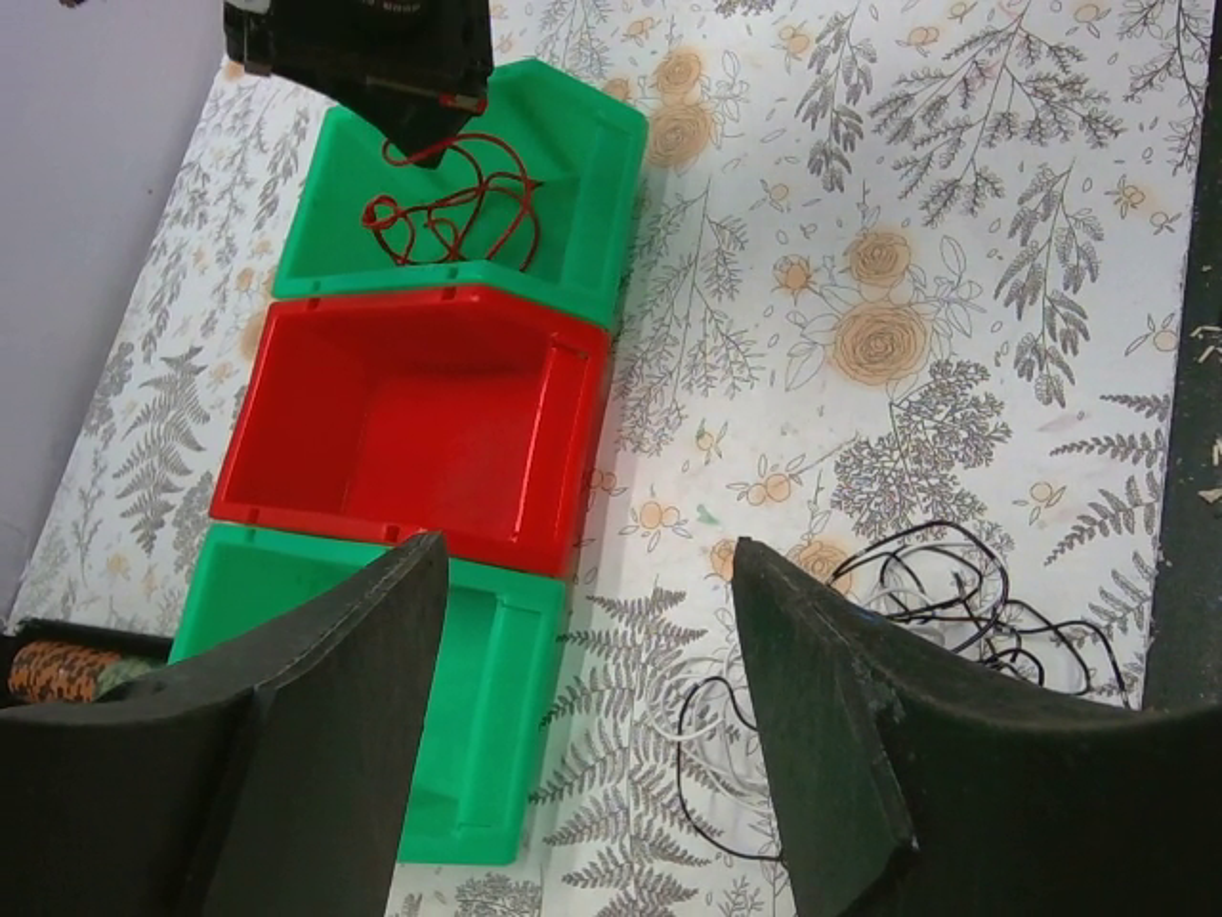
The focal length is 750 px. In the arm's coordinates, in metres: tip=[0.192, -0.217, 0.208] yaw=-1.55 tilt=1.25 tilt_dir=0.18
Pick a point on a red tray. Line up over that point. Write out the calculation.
Red tray: pixel (401, 415)
Going straight down, the gripper lands at: (790, 644)
Offset right in the picture: about -0.214 m
Offset up in the picture: about 0.139 m
Picture right, in the arm's axes = (cos(yaw), sin(yaw)) = (cos(-1.55), sin(-1.55)) = (0.021, -1.000)
Picture up, in the arm's axes = (-sin(yaw), cos(yaw)) = (1.000, 0.021)
Move = offset right * picture right + offset up * picture up = -0.214 * (0.021, -1.000) + 0.139 * (1.000, 0.021) = (0.135, 0.217) m
Target = tip + move = (0.192, -0.217) + (0.135, 0.217) = (0.327, 0.000) m
Length of the move = sqrt(0.135^2 + 0.217^2) = 0.256 m
Lined up before moving (within 0.02 m)? 0.256 >= 0.02, so no
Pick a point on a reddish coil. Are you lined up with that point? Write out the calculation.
Reddish coil: pixel (384, 214)
Going straight down, the gripper lands at: (790, 644)
Offset right in the picture: about -0.211 m
Offset up in the picture: about 0.254 m
Picture right, in the arm's axes = (cos(yaw), sin(yaw)) = (cos(-1.55), sin(-1.55)) = (0.021, -1.000)
Picture up, in the arm's axes = (-sin(yaw), cos(yaw)) = (1.000, 0.021)
Move = offset right * picture right + offset up * picture up = -0.211 * (0.021, -1.000) + 0.254 * (1.000, 0.021) = (0.250, 0.216) m
Target = tip + move = (0.192, -0.217) + (0.250, 0.216) = (0.442, -0.001) m
Length of the move = sqrt(0.250^2 + 0.216^2) = 0.330 m
Lined up (within 0.02 m)? 0.330 >= 0.02, so no
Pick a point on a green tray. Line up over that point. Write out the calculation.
Green tray: pixel (499, 660)
Going straight down, the gripper lands at: (790, 644)
Offset right in the picture: about -0.115 m
Offset up in the picture: about -0.006 m
Picture right, in the arm's axes = (cos(yaw), sin(yaw)) = (cos(-1.55), sin(-1.55)) = (0.021, -1.000)
Picture up, in the arm's axes = (-sin(yaw), cos(yaw)) = (1.000, 0.021)
Move = offset right * picture right + offset up * picture up = -0.115 * (0.021, -1.000) + (-0.006) * (1.000, 0.021) = (-0.008, 0.115) m
Target = tip + move = (0.192, -0.217) + (-0.008, 0.115) = (0.184, -0.102) m
Length of the move = sqrt((-0.008)^2 + 0.115^2) = 0.115 m
Lined up before moving (within 0.02 m)? 0.115 >= 0.02, so no
